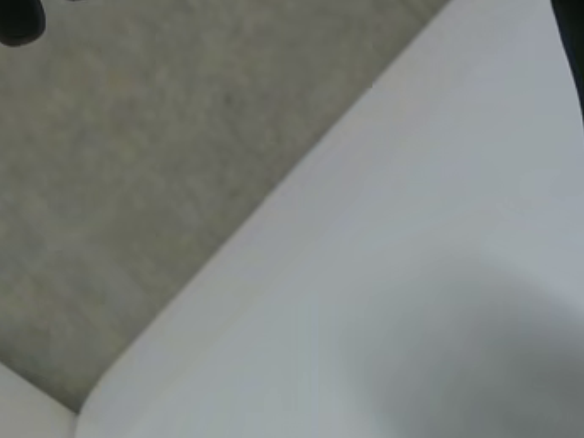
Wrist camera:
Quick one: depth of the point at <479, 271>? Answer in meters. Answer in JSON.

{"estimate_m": 0.349}

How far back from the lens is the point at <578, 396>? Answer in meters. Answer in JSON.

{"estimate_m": 0.258}

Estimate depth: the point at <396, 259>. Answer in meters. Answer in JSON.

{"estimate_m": 0.415}

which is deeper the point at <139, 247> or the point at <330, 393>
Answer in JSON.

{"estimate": "point at <139, 247>"}

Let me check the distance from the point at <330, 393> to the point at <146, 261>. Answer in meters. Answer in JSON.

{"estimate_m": 0.370}

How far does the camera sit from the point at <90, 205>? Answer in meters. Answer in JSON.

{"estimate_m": 0.667}

